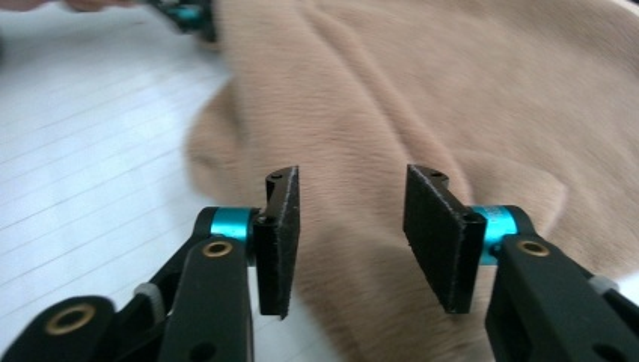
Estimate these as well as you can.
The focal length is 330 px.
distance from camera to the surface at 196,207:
202 millimeters.
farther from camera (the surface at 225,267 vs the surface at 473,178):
The surface at 473,178.
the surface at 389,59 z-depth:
268 millimeters.
